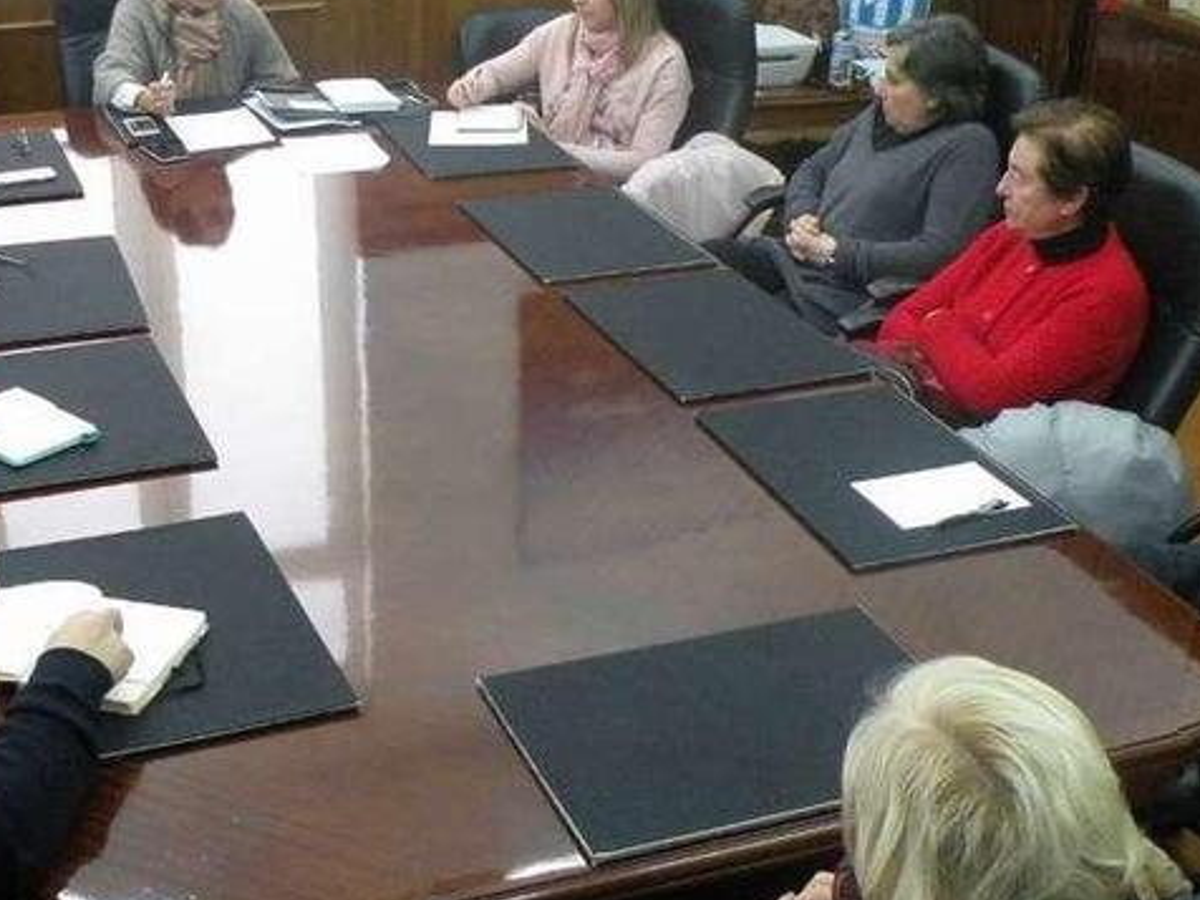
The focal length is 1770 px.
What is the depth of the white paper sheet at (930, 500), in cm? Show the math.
Edges: (851, 484), (1030, 504)
True size: about 21.1 cm
Size in the image = sqrt((1030 - 851)^2 + (504 - 484)^2) = 180 px
Distance = focal length * true size / size in the image = 1770 * 21.1 / 180 = 207.5 cm
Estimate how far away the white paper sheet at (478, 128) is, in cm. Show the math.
Edges: (428, 130), (529, 124)
True size: about 20.3 cm
Size in the image = sqrt((529 - 428)^2 + (130 - 124)^2) = 101 px
Distance = focal length * true size / size in the image = 1770 * 20.3 / 101 = 355.8 cm
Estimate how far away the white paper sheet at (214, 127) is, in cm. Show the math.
Edges: (174, 137), (265, 125)
True size: about 18.9 cm
Size in the image = sqrt((265 - 174)^2 + (137 - 125)^2) = 92 px
Distance = focal length * true size / size in the image = 1770 * 18.9 / 92 = 363.6 cm
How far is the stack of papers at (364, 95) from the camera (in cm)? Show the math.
Edges: (324, 99), (400, 96)
True size: about 16.6 cm
Size in the image = sqrt((400 - 324)^2 + (99 - 96)^2) = 76 px
Distance = focal length * true size / size in the image = 1770 * 16.6 / 76 = 386.6 cm
